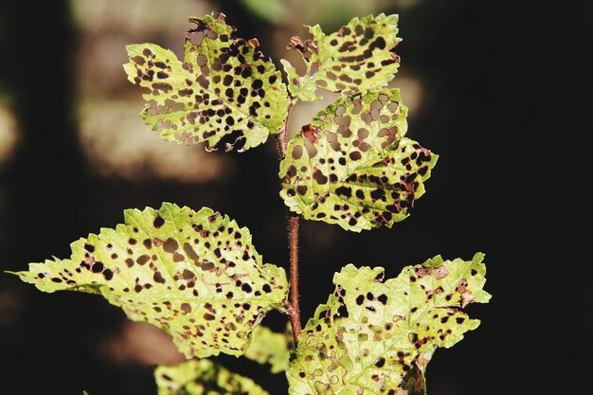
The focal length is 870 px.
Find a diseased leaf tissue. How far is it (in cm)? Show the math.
Pixel: (174, 276)
Edges: (19, 272), (284, 296)
Size in the image = √((284 − 19)² + (296 − 272)²) = 266 px
True size ≈ 8.3 cm
Depth = focal length × true size ÷ size in the image = 870 × 8.3 ÷ 266 = 27.1 cm
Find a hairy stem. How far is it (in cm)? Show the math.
Pixel: (292, 244)
Edges: (290, 102), (296, 345)
Size in the image = √((296 − 290)² + (345 − 102)²) = 243 px
True size ≈ 8.0 cm
Depth = focal length × true size ÷ size in the image = 870 × 8.0 ÷ 243 = 28.6 cm
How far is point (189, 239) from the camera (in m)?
0.28
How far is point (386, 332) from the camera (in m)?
0.28
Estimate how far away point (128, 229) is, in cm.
26.9
